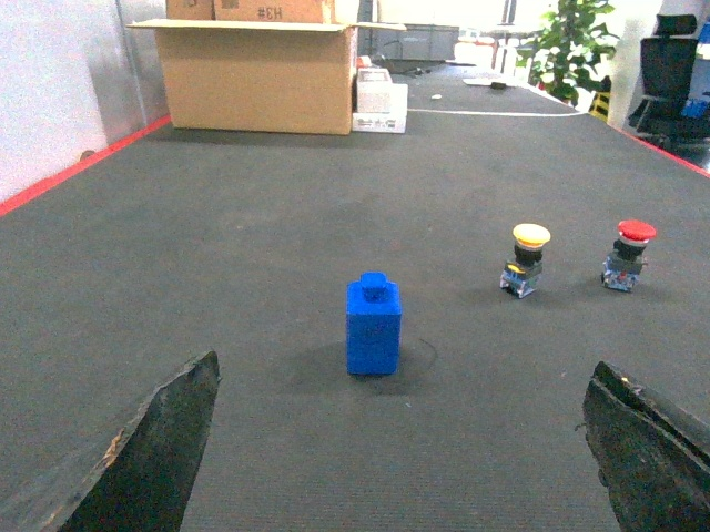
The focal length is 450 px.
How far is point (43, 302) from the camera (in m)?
0.498
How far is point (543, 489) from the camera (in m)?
0.318
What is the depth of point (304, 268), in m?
0.571
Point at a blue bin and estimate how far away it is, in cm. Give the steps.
Location: (373, 324)
Endpoints: (373, 272), (373, 374)
Size in the image = 374 − 272 = 102 px
True size ≈ 9.3 cm
Distance = focal length × true size / size in the image = 450 × 9.3 / 102 = 41.0 cm
